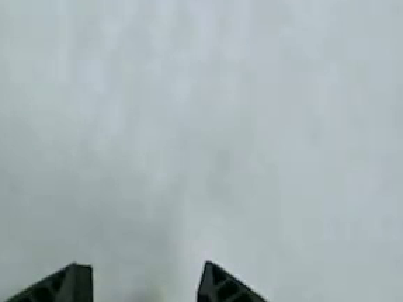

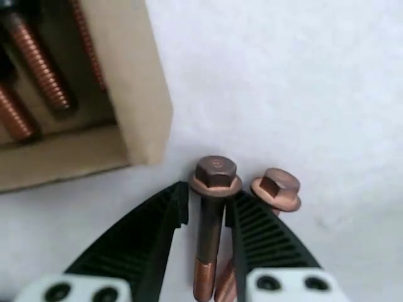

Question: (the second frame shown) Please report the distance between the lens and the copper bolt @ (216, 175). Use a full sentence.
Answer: The depth of the copper bolt @ (216, 175) is 10.5 cm.

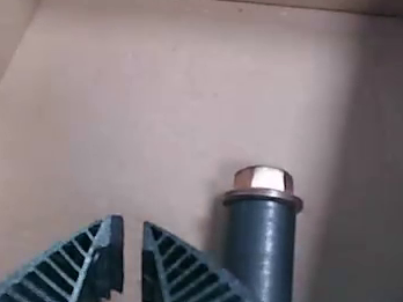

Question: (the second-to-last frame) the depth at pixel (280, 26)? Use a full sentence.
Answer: From where the picture was taken, pixel (280, 26) is about 10.7 cm away.

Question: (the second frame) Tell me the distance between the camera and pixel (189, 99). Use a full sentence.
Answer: From where the picture was taken, pixel (189, 99) is about 11.6 cm away.

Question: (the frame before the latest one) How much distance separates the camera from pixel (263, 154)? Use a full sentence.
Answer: The depth of pixel (263, 154) is 12.4 cm.

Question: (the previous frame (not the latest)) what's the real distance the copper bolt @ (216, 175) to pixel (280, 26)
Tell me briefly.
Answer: Straight-line distance, the copper bolt @ (216, 175) to pixel (280, 26): 6.1 cm.

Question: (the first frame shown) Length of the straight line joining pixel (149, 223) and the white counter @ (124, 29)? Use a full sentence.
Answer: As the crow flies, pixel (149, 223) to the white counter @ (124, 29) is 4.7 cm.

